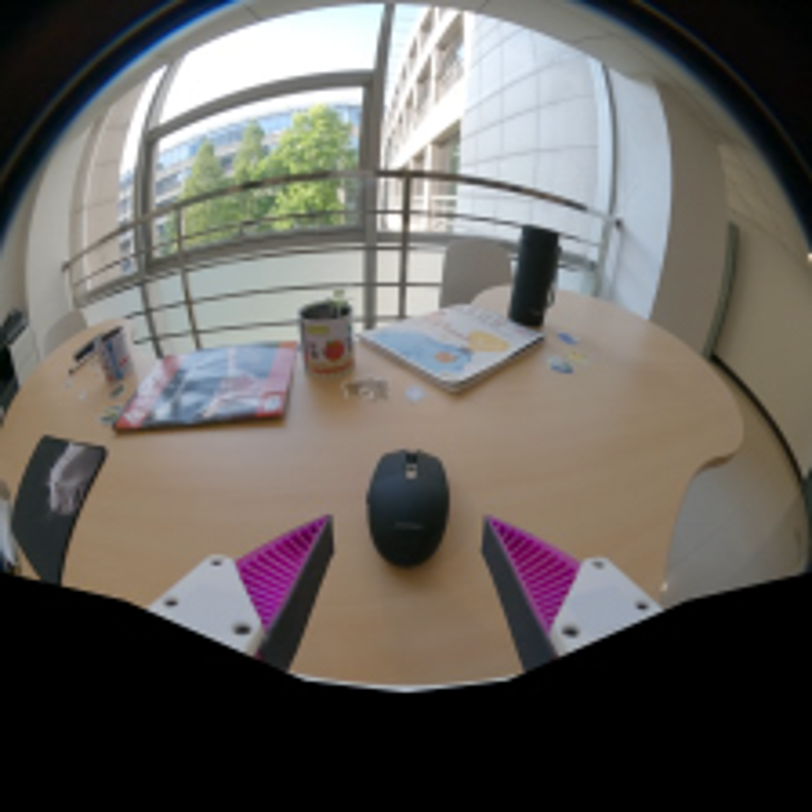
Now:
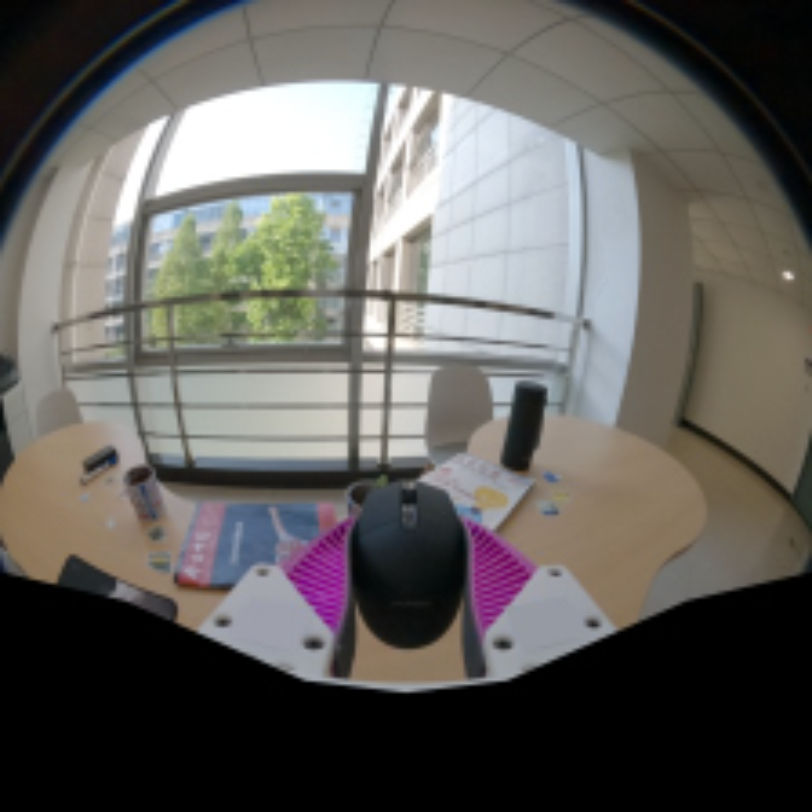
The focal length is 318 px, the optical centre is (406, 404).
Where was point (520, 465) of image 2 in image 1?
[530, 321]
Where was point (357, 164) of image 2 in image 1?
[366, 64]
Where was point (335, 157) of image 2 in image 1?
[343, 60]
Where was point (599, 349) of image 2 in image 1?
[632, 250]
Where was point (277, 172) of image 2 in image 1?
[283, 78]
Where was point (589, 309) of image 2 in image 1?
[621, 209]
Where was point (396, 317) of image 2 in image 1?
[412, 194]
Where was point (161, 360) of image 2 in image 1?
[172, 263]
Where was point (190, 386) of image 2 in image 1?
[200, 280]
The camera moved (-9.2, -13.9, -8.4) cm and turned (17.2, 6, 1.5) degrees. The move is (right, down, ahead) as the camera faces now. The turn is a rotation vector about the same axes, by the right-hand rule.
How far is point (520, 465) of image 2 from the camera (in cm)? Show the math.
In image 1: (530, 321)
Lens distortion: too large to triangulate
Depth ≈ 73.5 cm
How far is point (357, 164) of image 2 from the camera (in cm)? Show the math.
In image 1: (366, 64)
Lens distortion: too large to triangulate
Depth ≈ 140.1 cm
